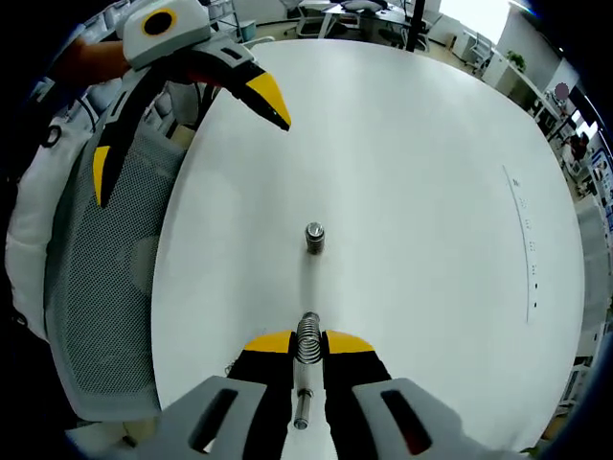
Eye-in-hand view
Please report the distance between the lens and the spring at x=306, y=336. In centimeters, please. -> The depth is 10.4 centimeters.
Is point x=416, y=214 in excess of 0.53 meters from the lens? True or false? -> false
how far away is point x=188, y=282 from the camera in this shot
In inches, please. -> Looks like 7.9 inches.
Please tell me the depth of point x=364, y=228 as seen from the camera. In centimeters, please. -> Depth: 21.1 centimeters.
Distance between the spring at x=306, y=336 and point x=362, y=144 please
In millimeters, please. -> Straight line: 239 millimeters.
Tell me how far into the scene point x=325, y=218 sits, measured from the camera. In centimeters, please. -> Roughly 21.6 centimeters.
